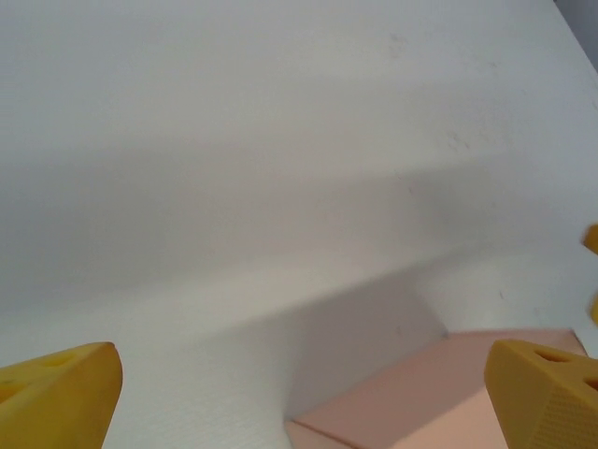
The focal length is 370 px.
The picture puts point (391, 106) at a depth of 37.3 cm.
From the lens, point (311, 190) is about 30.3 cm away.
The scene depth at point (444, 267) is 32.2 cm.
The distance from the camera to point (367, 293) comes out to 28.7 cm.
